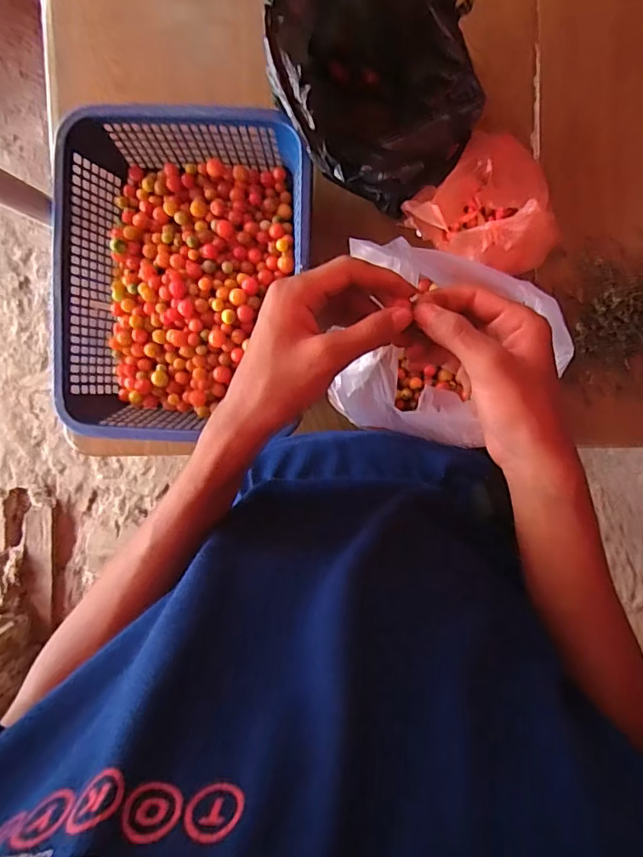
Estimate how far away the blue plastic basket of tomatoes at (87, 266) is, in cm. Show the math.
Edge pixels: (188, 105), (188, 447)
True size ≈ 39.6 cm
Apparent size = 447 - 105 = 342 px
Focal length ≈ 510 px
Distance from the camera = focal length · true size / apparent size = 510 · 39.6 / 342 = 59.1 cm
